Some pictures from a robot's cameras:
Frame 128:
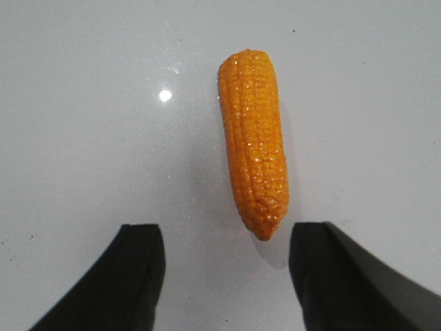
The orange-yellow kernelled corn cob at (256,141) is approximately 0.04 meters in width.
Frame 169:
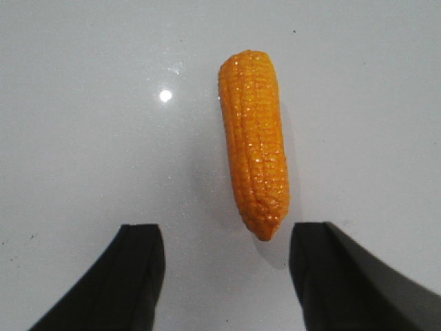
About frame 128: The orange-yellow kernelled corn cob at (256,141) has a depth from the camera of 0.22 meters.
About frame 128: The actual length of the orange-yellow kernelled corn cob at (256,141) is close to 0.13 meters.
